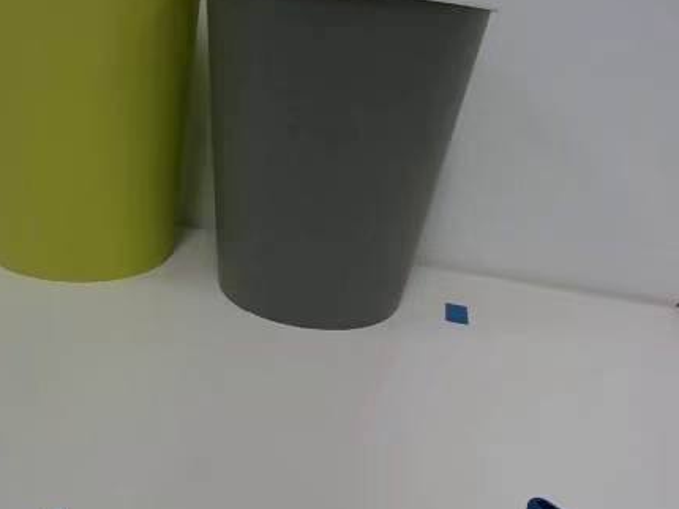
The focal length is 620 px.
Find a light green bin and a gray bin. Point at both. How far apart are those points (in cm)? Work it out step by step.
Light green bin: at (78, 106), depth ≈ 44.0 cm
Gray bin: at (330, 154), depth ≈ 40.2 cm
Difference across the image ≈ 18.4 cm
Depth difference = 44.0 - 40.2 = 3.8 cm
Distance = √(difference across the image² + depth difference²) = √(18.4² + 3.8²) = 18.8 cm
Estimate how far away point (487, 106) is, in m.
0.523
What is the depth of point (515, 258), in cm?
58.9
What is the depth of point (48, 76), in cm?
42.8
